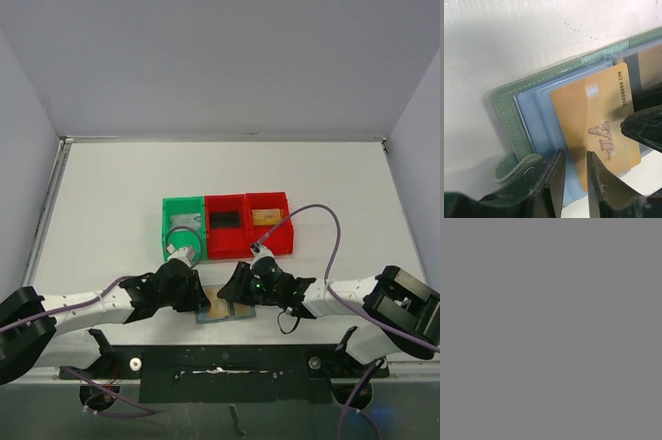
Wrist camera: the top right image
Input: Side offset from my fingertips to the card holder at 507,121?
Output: Left 3.9 cm.
